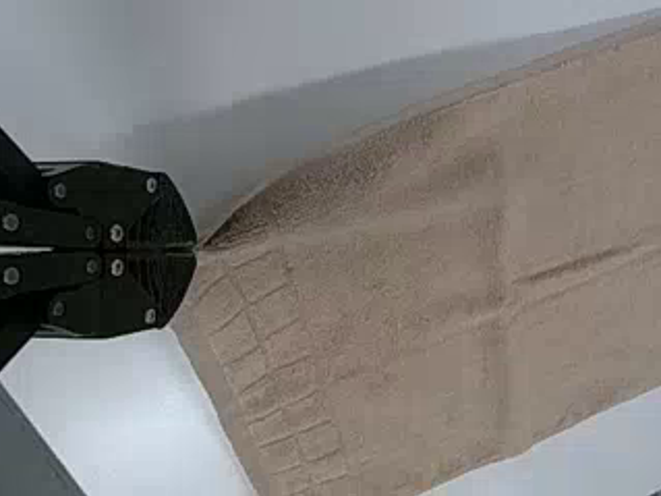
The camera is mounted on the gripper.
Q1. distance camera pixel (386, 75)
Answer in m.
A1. 0.253

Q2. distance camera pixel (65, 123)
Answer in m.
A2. 0.223

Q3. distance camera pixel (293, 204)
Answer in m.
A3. 0.260

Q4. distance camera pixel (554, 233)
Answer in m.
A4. 0.322

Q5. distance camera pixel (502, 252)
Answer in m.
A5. 0.315

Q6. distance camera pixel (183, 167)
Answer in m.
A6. 0.244

